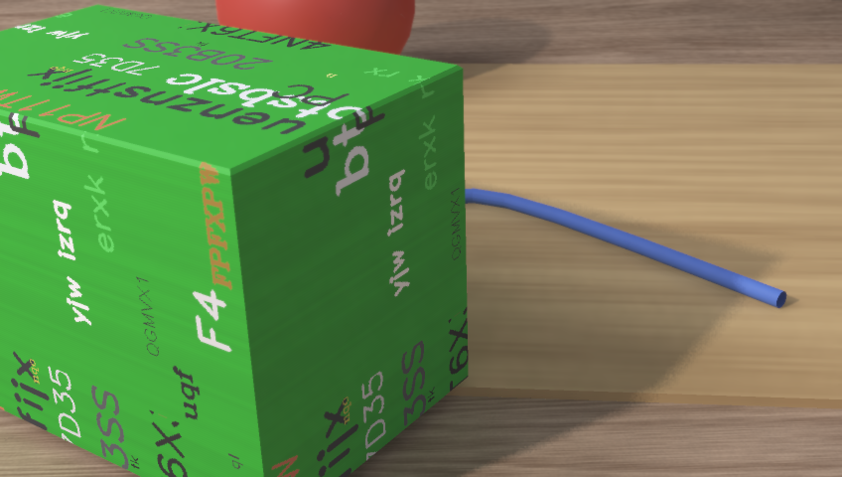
The point at (784, 432) sits 256 millimetres from the camera.
The point at (163, 264) sits 211 millimetres from the camera.
The direct distance between the point at (263, 219) and the point at (784, 432) works out to 130 millimetres.
The distance between the lens and the point at (450, 59) is 531 millimetres.
Along the camera's viewing axis, the point at (49, 420) is 258 millimetres out.
Of the point at (475, 267) and the point at (413, 373), the more distant from the viewpoint is the point at (475, 267).
